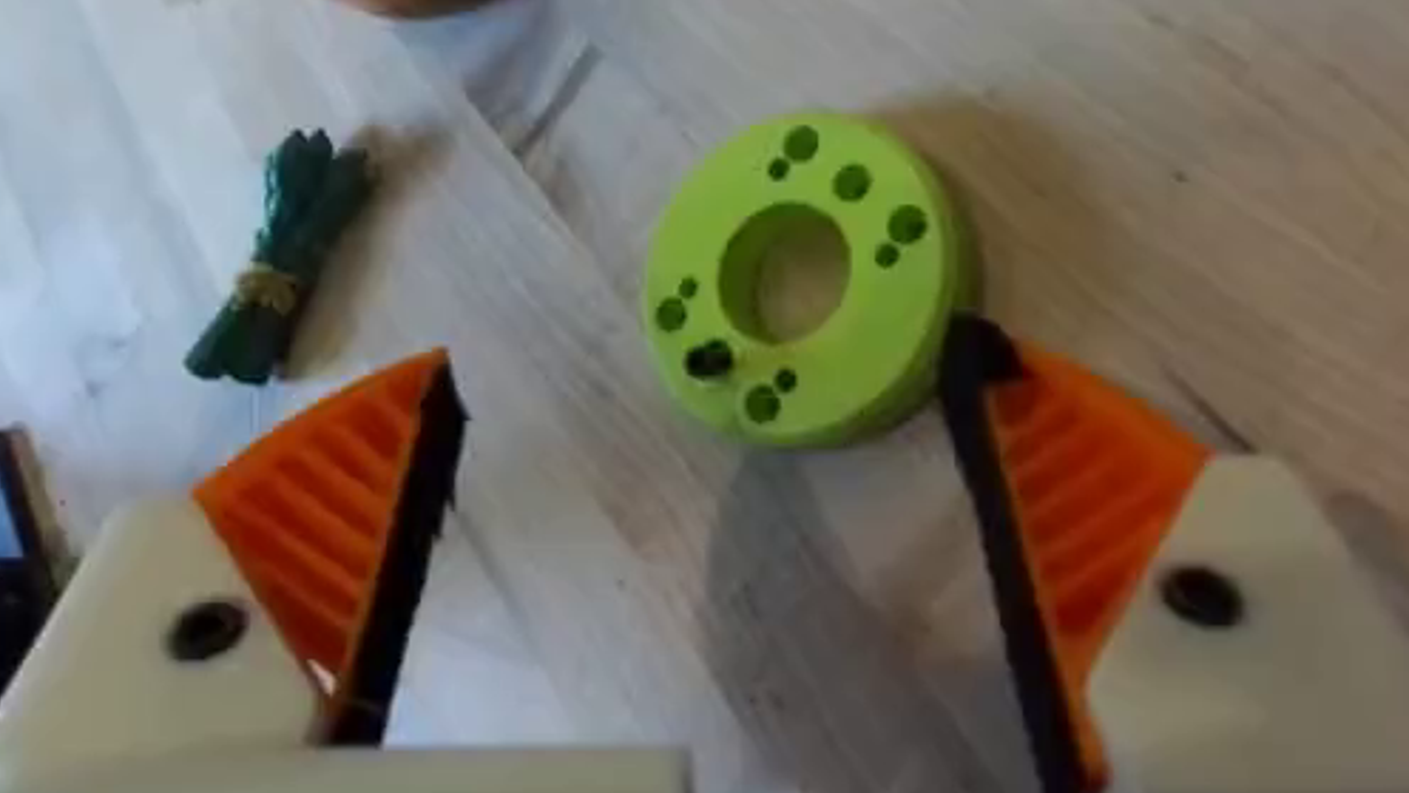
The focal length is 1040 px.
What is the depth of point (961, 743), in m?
0.247
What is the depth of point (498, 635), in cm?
32.3
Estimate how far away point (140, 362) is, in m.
0.458
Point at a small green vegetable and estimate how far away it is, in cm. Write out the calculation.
Position in the image: (276, 254)
Edges: (231, 379), (332, 147)
Size in the image = √((332 − 231)² + (379 − 147)²) = 253 px
Physical size ≈ 9.6 cm
Distance from the camera = focal length × physical size / size in the image = 1040 × 9.6 / 253 = 39.5 cm
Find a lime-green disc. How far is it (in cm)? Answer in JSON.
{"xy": [873, 308], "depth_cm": 26.5}
